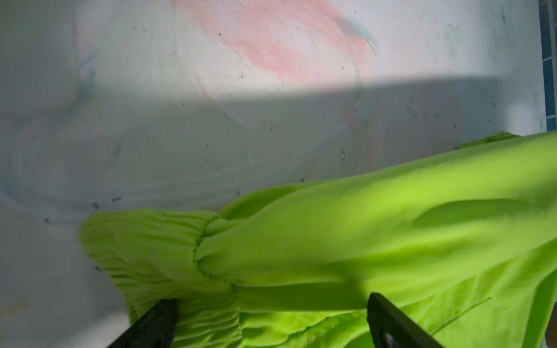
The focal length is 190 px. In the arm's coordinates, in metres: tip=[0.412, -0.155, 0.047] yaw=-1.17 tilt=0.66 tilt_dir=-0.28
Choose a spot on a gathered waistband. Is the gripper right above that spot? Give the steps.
Gathered waistband: at (157, 241)
Where the gripper would land: (257, 290)
Offset right in the picture ≈ -0.049 m
Offset up in the picture ≈ 0.028 m
Picture right, in the arm's axes = (cos(yaw), sin(yaw)) = (cos(-1.17), sin(-1.17)) = (0.390, -0.921)
Picture up, in the arm's axes = (-sin(yaw), cos(yaw)) = (0.921, 0.390)
Move = offset right · picture right + offset up · picture up = -0.049 · (0.390, -0.921) + 0.028 · (0.921, 0.390) = (0.007, 0.056) m
Goal = tip + move = (0.412, -0.155) + (0.007, 0.056) = (0.419, -0.099) m
Length of the move = √(0.007² + 0.056²) = 0.056 m
Lined up (within 0.02 m)? 0.056 ≥ 0.02, so no
